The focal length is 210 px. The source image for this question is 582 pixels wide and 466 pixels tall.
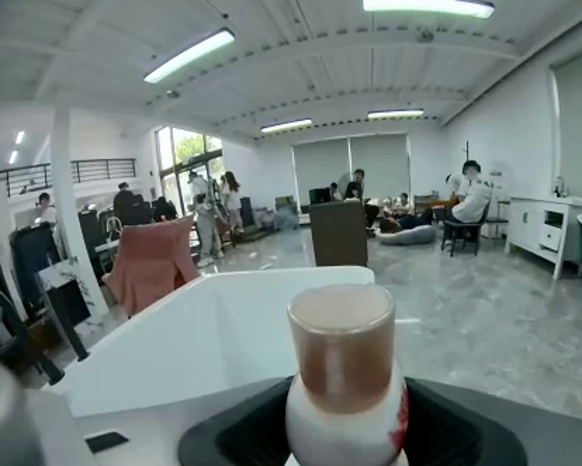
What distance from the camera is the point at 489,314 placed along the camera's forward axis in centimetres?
92.8

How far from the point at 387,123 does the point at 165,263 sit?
5.428m

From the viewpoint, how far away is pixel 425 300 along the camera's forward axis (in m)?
1.323

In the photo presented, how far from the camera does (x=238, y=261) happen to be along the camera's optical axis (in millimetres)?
3576

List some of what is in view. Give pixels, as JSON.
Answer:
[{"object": "small plastic bottle", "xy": [343, 386]}]

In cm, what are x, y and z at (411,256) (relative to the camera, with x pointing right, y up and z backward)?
(148.4, -25.9, -236.4)

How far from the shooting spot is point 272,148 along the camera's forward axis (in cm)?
591.3

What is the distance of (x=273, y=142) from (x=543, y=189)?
5.851 meters

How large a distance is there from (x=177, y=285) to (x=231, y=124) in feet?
15.090

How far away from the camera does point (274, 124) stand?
16.124ft

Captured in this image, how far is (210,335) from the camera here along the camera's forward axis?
30.78 inches

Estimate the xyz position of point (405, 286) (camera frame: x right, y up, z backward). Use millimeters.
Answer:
(983, -445, -1618)

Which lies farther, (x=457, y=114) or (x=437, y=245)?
(x=457, y=114)

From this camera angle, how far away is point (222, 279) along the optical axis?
0.877m

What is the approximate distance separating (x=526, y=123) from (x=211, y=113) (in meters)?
5.449

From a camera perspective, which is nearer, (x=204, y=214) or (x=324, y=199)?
(x=204, y=214)

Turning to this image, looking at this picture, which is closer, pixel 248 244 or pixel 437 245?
pixel 437 245

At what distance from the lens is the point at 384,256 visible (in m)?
2.524
